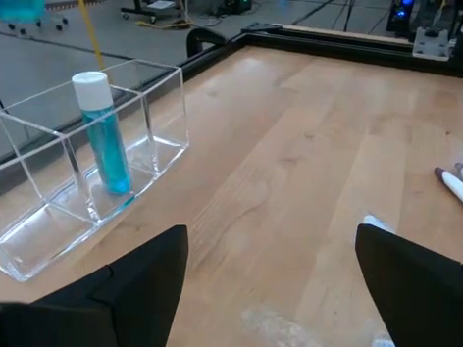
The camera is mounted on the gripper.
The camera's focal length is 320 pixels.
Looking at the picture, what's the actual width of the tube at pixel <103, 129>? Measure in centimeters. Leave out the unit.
2.1
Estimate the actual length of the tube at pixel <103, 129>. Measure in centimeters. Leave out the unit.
9.6
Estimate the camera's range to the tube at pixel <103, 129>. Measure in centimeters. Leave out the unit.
22.4
